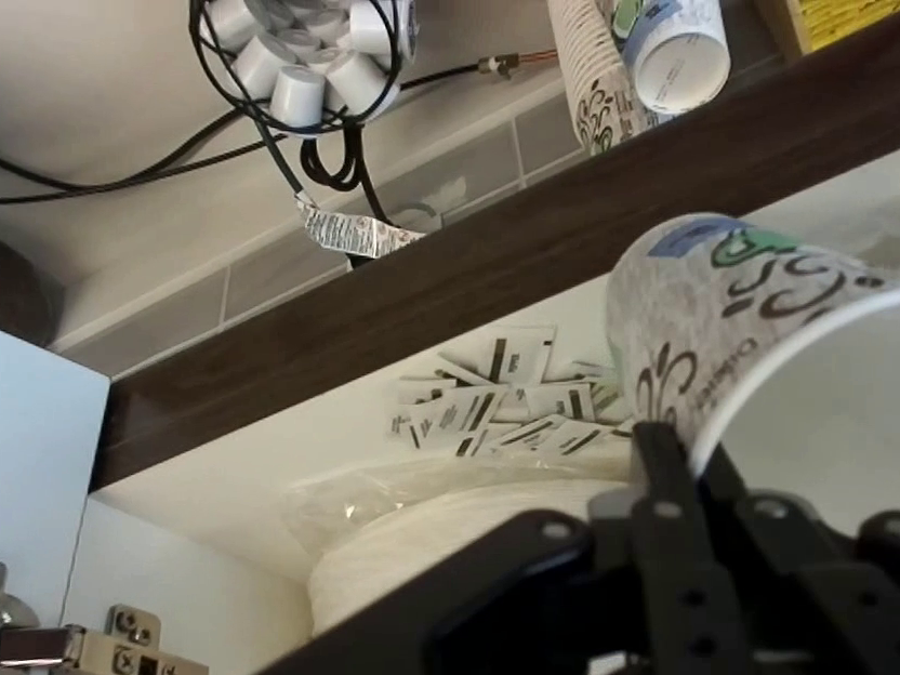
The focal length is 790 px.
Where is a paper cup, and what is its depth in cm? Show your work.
Location: (676, 55)
Edge pixels: (626, 64), (726, 45)
Span in pixels = sqrt((726 - 626)^2 + (64 - 45)^2) = 102 px
Physical span: about 6.1 cm
Depth = focal length * physical span / span in pixels = 790 * 6.1 / 102 = 47.2 cm
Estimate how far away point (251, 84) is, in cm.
66.8
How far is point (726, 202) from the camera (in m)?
0.258
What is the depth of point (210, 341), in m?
0.350
